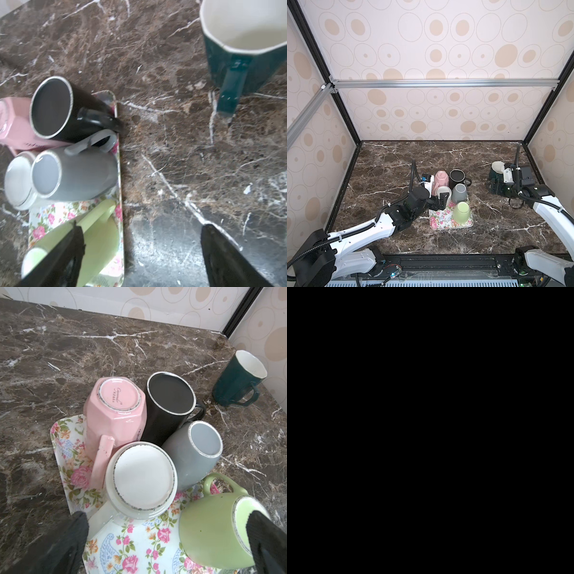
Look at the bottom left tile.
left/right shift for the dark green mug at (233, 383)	0.16 m to the right.
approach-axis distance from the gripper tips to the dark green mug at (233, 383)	0.31 m.
